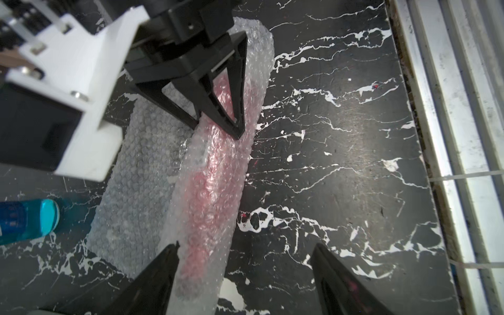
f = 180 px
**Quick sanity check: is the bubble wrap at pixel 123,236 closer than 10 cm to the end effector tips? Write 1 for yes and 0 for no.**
0

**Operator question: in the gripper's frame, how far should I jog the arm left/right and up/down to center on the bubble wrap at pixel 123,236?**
16.6 cm to the left, 11.4 cm down

